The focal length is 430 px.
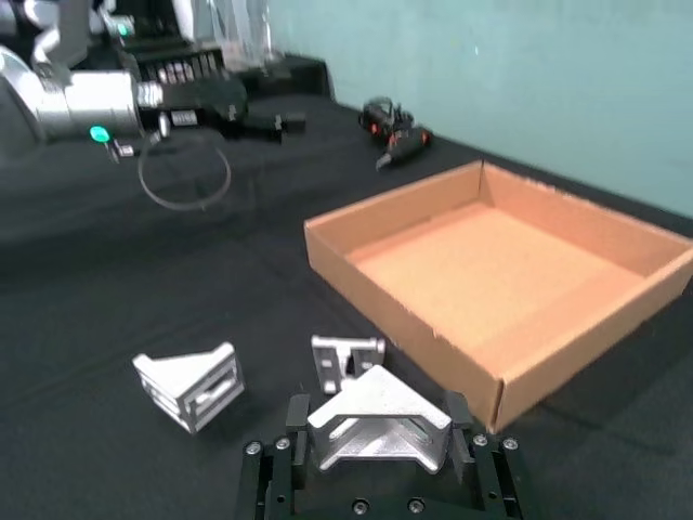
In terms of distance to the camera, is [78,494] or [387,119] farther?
[387,119]

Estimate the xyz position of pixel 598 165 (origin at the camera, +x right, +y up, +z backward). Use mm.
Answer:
(437, 166, -731)

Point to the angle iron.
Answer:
(379, 420)

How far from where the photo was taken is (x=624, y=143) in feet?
2.23

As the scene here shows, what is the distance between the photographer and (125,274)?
36.9cm

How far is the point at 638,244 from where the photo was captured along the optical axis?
1.060 ft

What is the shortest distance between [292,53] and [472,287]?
143.1 centimetres

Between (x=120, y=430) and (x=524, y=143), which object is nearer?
(x=120, y=430)

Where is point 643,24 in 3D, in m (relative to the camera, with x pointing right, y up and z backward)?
(0.425, 0.338, -0.604)

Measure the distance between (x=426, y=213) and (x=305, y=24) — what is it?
3.965 feet

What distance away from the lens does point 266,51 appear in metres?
1.37

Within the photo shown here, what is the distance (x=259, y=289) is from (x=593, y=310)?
24.8 centimetres

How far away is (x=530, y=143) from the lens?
0.83m

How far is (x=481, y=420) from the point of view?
0.742ft

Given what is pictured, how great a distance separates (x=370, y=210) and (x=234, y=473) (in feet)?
0.76

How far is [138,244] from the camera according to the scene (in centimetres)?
41.0

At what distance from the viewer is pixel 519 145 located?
0.85 meters

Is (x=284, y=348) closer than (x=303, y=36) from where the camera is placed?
Yes
